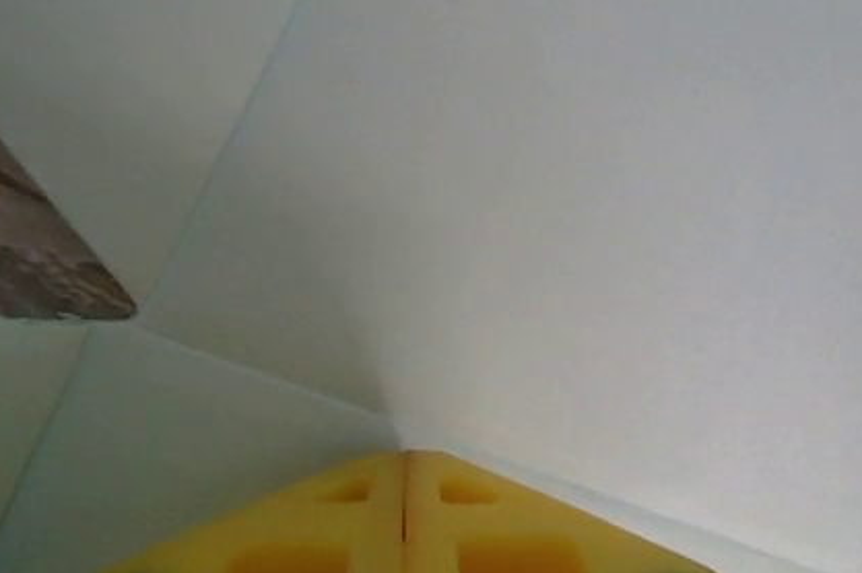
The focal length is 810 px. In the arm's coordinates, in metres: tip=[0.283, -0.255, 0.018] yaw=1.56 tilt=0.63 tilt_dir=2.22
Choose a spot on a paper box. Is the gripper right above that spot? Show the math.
Paper box: pixel (584, 112)
Going straight down, the gripper lands at: (384, 490)
Offset right in the picture ≈ 0.029 m
Offset up in the picture ≈ 0.045 m
Picture right, in the arm's axes = (cos(yaw), sin(yaw)) = (cos(1.56), sin(1.56)) = (0.011, 1.000)
Picture up, in the arm's axes = (-sin(yaw), cos(yaw)) = (-1.000, 0.011)
Move = offset right × picture right + offset up × picture up = 0.029 × (0.011, 1.000) + 0.045 × (-1.000, 0.011) = (-0.045, 0.029) m
New position = tip + move = (0.283, -0.255) + (-0.045, 0.029) = (0.238, -0.226) m
Length of the move = √((-0.045)² + 0.029²) = 0.054 m
Lined up (within 0.02 m)? 0.054 ≥ 0.02, so no
